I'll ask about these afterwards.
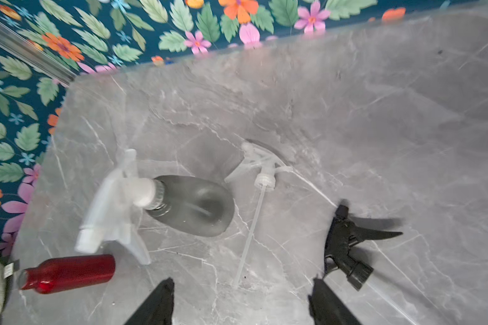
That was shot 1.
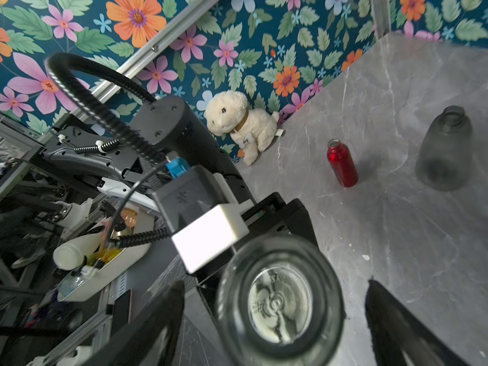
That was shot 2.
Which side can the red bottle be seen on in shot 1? left
